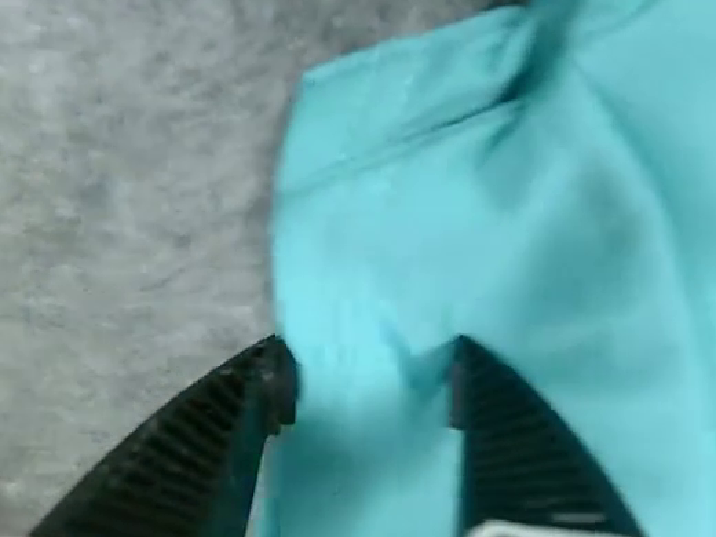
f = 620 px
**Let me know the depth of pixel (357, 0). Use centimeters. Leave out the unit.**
9.0

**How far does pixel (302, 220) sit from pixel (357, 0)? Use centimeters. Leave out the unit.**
3.5

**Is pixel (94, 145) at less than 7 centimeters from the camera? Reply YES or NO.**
NO

